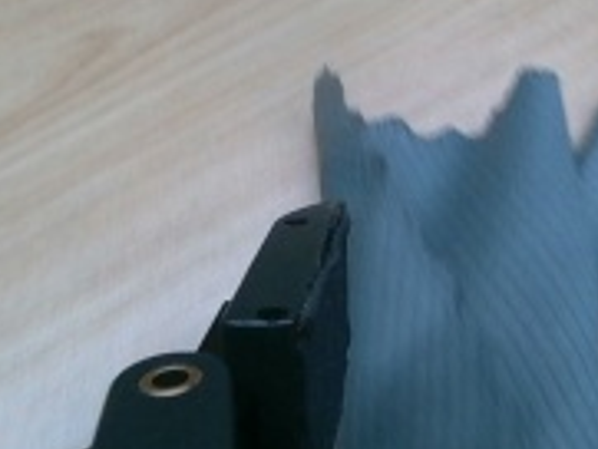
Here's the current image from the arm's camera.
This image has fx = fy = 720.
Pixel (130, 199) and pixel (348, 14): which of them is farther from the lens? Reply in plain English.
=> When pixel (130, 199) and pixel (348, 14) are compared by camera distance, the farther is pixel (348, 14).
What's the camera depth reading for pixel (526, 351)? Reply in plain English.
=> The depth of pixel (526, 351) is 13 centimetres.
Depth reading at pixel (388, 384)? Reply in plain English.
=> Pixel (388, 384) has a depth from the camera of 12 centimetres.
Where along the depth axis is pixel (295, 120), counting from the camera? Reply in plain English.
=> The estimated depth of pixel (295, 120) from the camera is 18 centimetres.
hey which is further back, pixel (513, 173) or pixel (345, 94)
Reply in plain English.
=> In terms of distance to the camera, between pixel (513, 173) and pixel (345, 94) the larger belongs to pixel (345, 94).
